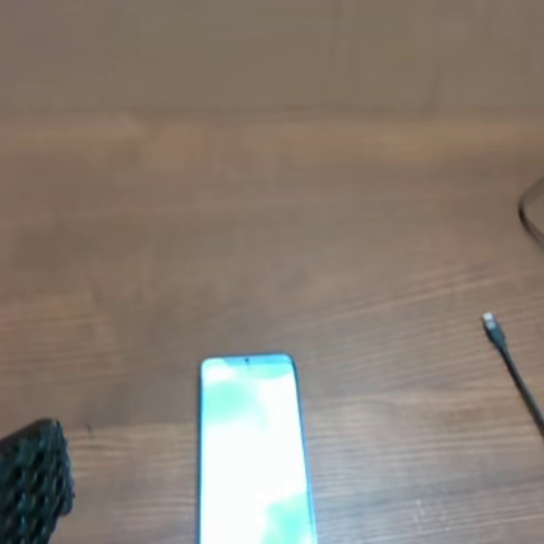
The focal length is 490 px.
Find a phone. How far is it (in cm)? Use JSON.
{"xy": [256, 511], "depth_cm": 33.0}
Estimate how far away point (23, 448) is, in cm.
8.1
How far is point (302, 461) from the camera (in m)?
0.353
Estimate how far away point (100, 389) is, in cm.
37.2
